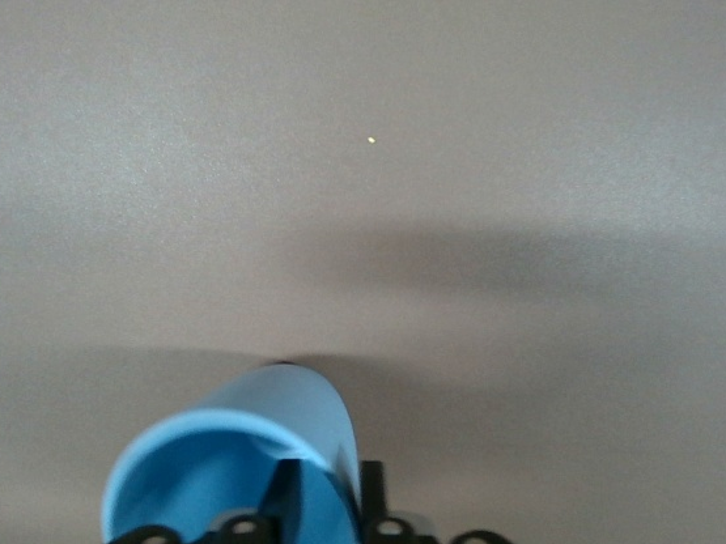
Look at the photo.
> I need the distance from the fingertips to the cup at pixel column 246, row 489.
approximately 7.7 centimeters
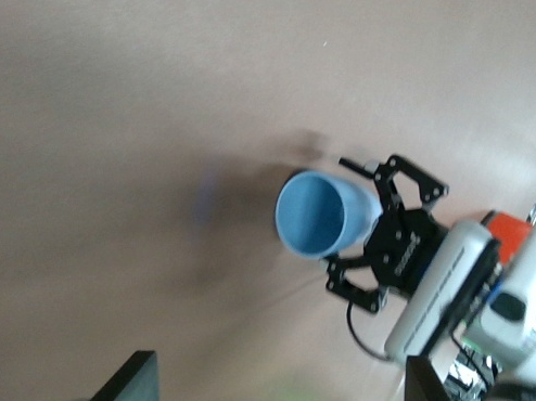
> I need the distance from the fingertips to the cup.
approximately 29.0 centimeters
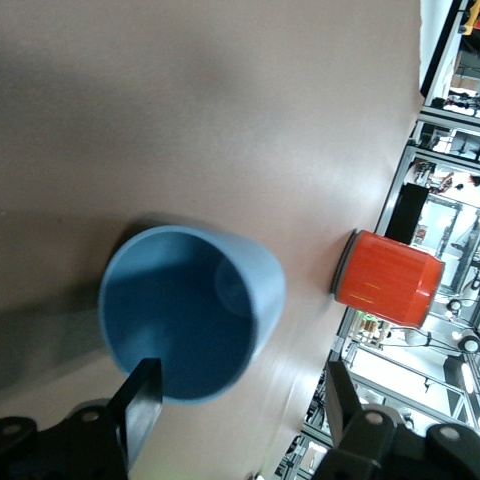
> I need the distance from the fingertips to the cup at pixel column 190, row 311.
approximately 8.6 centimeters
